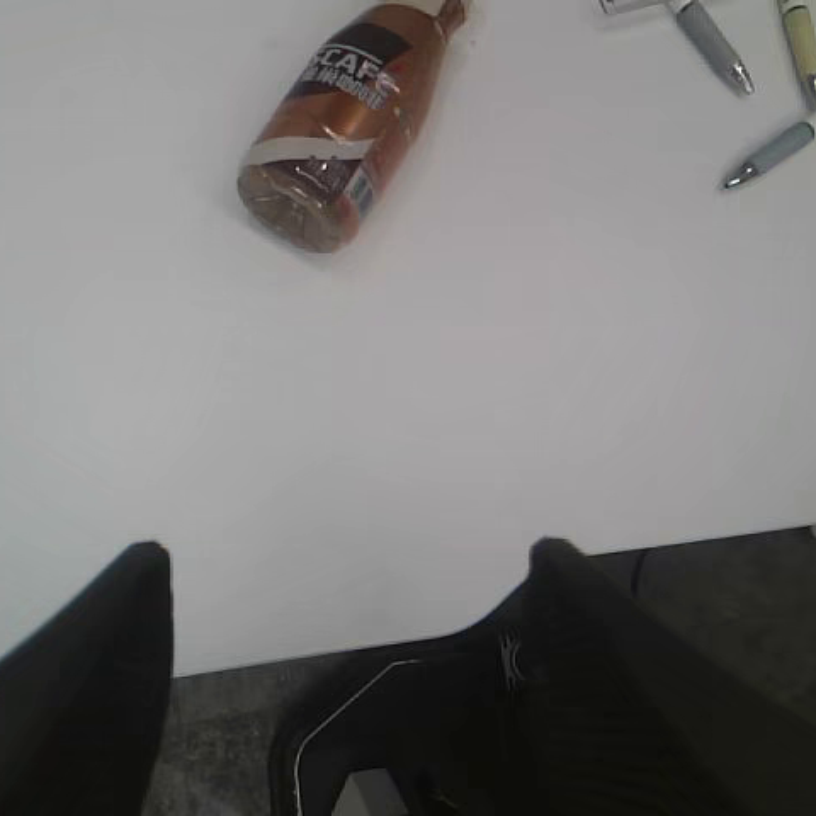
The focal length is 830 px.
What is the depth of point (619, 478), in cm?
38.3
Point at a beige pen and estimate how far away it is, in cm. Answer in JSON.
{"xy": [810, 75], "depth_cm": 43.4}
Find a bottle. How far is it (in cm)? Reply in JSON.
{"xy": [322, 162], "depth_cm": 33.9}
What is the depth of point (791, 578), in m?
1.13
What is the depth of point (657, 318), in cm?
40.2
